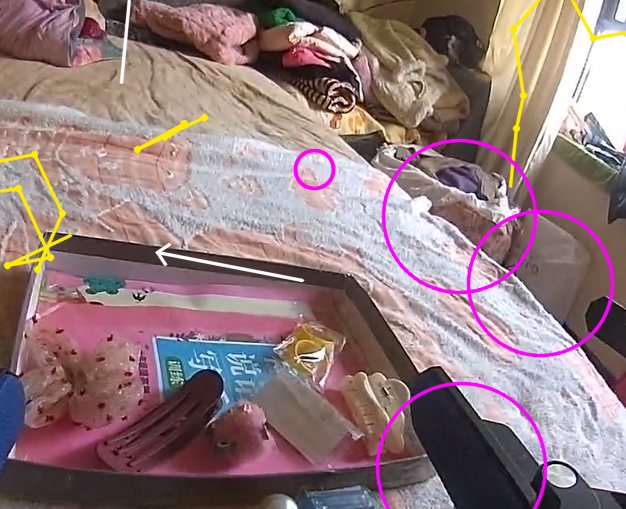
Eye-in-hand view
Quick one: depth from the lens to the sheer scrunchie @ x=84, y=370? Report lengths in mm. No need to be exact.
around 263 millimetres

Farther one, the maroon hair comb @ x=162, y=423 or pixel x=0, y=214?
pixel x=0, y=214

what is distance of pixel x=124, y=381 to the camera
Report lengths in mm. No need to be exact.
around 255 millimetres

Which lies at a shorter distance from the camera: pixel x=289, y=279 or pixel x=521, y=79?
pixel x=289, y=279

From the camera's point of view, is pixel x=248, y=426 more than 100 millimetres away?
yes

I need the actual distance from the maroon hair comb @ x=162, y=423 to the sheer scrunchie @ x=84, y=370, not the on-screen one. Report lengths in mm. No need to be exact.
around 59 millimetres

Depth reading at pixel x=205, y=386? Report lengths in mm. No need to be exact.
around 297 millimetres

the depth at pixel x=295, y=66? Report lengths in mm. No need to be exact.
around 1663 millimetres

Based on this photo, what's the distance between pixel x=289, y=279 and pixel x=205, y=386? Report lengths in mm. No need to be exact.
around 182 millimetres

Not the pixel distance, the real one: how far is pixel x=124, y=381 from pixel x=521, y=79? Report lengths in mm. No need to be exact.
around 1924 millimetres

